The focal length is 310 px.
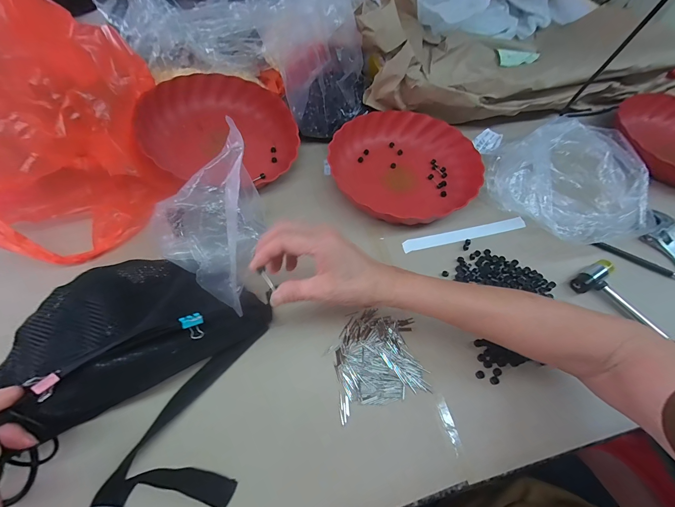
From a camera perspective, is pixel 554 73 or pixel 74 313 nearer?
pixel 74 313

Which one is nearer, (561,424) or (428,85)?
(561,424)

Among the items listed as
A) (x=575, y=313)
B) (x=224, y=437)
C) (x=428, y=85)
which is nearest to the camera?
(x=575, y=313)

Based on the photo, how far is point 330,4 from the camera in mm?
482

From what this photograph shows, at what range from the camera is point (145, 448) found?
0.312m

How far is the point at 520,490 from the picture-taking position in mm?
333

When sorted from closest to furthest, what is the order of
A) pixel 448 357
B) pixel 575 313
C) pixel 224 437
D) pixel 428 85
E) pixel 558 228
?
pixel 575 313
pixel 224 437
pixel 448 357
pixel 558 228
pixel 428 85

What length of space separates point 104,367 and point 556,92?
80.3cm

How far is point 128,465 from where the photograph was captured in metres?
0.302

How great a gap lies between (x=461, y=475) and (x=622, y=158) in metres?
0.506

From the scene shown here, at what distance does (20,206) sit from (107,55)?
24.4 cm

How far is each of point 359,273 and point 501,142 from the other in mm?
422

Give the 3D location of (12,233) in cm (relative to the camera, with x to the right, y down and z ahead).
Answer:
(-40.6, -2.4, 38.2)

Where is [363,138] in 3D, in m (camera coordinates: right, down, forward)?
(0.047, -0.209, 0.558)

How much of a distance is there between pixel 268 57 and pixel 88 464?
0.635 metres

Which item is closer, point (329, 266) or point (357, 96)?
point (329, 266)

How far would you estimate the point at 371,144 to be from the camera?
56.3 cm

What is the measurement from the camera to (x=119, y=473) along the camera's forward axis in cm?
29.6

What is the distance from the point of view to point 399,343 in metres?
0.380

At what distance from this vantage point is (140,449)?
31.1 centimetres

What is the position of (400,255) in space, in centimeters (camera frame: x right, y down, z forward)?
(9.3, 0.3, 45.2)

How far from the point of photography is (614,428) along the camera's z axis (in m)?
0.328

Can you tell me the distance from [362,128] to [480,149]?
212 mm
